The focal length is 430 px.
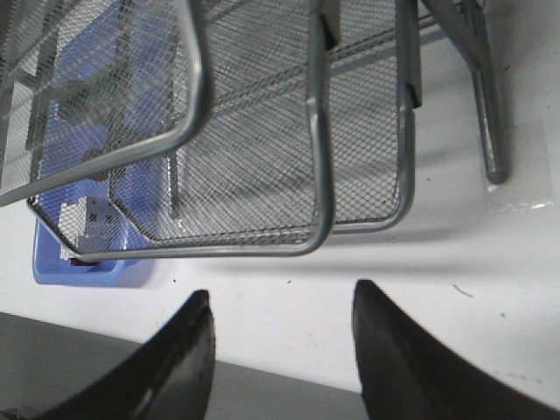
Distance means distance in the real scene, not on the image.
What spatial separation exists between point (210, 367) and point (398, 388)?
0.152 feet

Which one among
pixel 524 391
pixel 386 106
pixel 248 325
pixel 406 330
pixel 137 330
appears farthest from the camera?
pixel 137 330

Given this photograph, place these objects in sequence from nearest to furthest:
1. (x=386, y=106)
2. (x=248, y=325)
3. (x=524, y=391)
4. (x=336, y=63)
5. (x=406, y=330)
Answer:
(x=406, y=330)
(x=524, y=391)
(x=386, y=106)
(x=336, y=63)
(x=248, y=325)

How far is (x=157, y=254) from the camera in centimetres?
23.8

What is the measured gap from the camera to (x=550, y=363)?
18.9cm

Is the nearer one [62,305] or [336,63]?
[336,63]

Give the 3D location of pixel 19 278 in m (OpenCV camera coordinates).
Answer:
(-0.414, 0.127, 0.699)

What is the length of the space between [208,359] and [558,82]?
202 millimetres

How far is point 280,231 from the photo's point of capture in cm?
18.1

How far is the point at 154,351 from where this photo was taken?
8.1 centimetres

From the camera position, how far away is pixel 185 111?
0.391 ft

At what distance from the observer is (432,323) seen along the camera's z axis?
8.93 inches

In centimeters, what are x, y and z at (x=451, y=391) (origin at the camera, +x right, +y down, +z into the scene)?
(2.6, 2.9, 6.5)

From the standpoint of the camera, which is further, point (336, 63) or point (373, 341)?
point (336, 63)

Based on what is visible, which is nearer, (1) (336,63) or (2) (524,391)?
(2) (524,391)

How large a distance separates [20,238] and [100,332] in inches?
13.59

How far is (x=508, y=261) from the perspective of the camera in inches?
8.13

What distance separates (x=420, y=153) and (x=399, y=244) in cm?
5.3

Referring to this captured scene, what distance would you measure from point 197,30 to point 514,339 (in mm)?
191

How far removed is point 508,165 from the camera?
8.36 inches

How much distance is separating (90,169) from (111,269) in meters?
0.307

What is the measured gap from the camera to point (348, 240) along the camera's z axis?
0.886 ft

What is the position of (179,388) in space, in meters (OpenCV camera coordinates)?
(-0.018, 0.034, 0.079)
